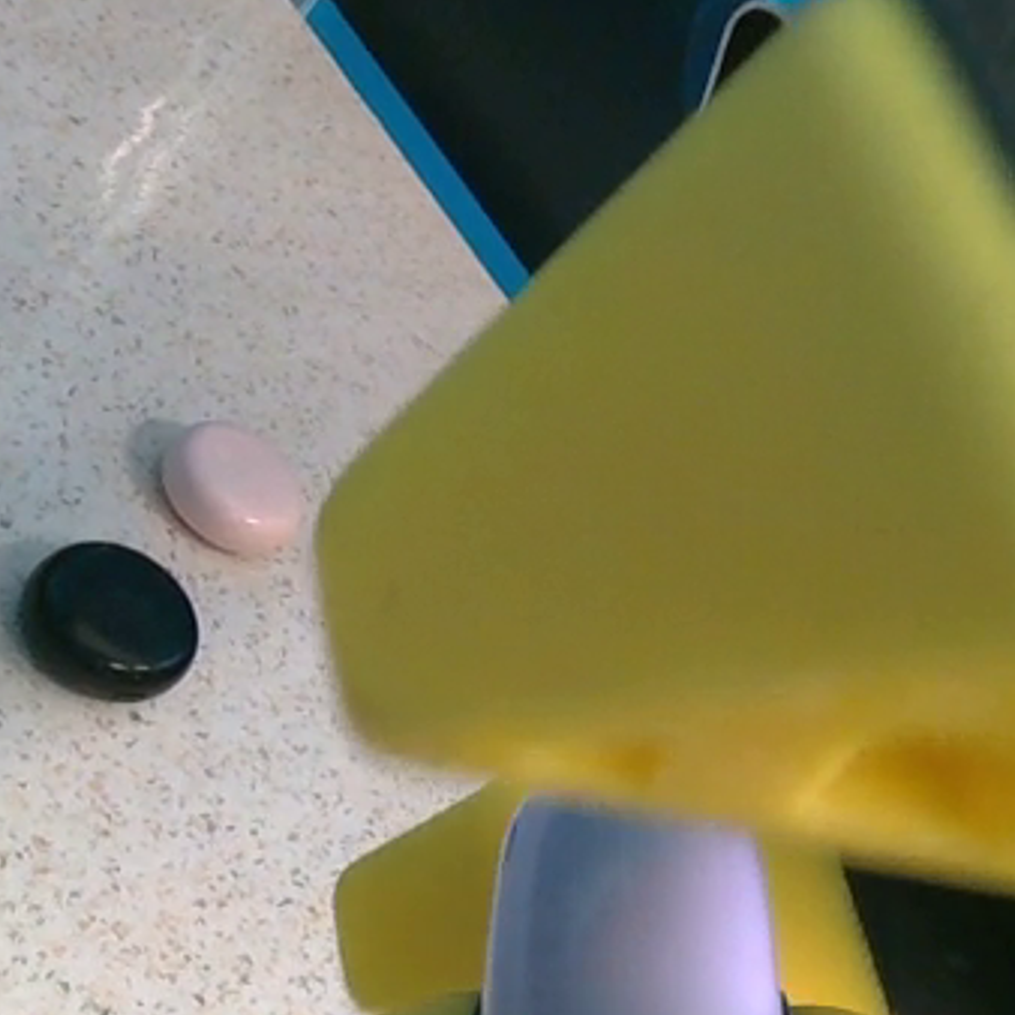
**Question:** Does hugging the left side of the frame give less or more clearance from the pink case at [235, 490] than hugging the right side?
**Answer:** less

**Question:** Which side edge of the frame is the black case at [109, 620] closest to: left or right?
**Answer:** left

